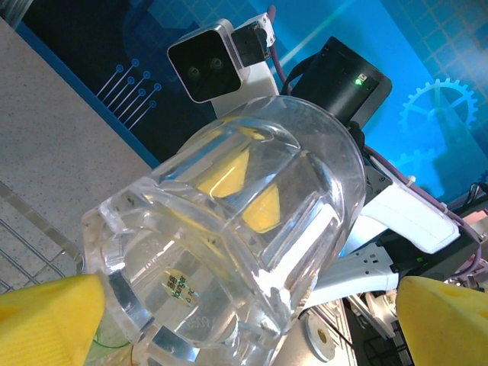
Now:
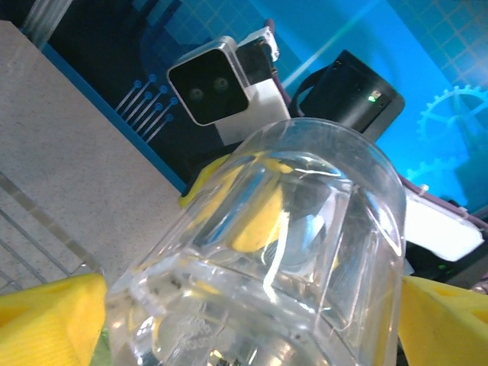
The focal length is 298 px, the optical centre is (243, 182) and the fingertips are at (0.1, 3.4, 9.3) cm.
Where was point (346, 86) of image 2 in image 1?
[333, 71]
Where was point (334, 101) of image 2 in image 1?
[322, 85]
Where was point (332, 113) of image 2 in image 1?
[320, 97]
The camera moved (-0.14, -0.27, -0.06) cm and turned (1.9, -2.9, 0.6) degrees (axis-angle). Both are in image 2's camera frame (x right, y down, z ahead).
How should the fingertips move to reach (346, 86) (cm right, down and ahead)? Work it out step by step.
Match in image 1: (333, 71)
Lens distortion: small
With the camera's turn undone = (333, 71) rotated by (-1.9, 2.9, -0.6) degrees = (347, 79)
Parallax in y = 79 - 86 = -7 px, too small to triangulate
Estimated depth ≈ 22.4 cm
Right of the camera = (x - centre x) · depth / focal length = (346 - 243) · 22.4 / 298 = 7.7 cm
Down from the camera = (y - centre y) · depth / focal length = (86 - 182) · 22.4 / 298 = -7.2 cm
Offset = (right, down, depth) - fingertips = (7.7, -7.2, 22.4) - (0.1, 3.4, 9.3) = (7.6, -10.6, 13.1) cm
Between the fingers? no
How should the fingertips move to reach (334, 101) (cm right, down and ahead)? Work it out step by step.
Match in image 1: (322, 85)
Lens distortion: small
With the camera's turn undone = (322, 85) rotated by (-1.9, 2.9, -0.6) degrees = (336, 94)
Parallax in y = 94 - 101 = -7 px, too small to triangulate
Estimated depth ≈ 22.9 cm
Right of the camera = (x - centre x) · depth / focal length = (334 - 243) · 22.9 / 298 = 7.0 cm
Down from the camera = (y - centre y) · depth / focal length = (101 - 182) · 22.9 / 298 = -6.2 cm
Offset = (right, down, depth) - fingertips = (7.0, -6.2, 22.9) - (0.1, 3.4, 9.3) = (6.9, -9.6, 13.6) cm
Between the fingers? no
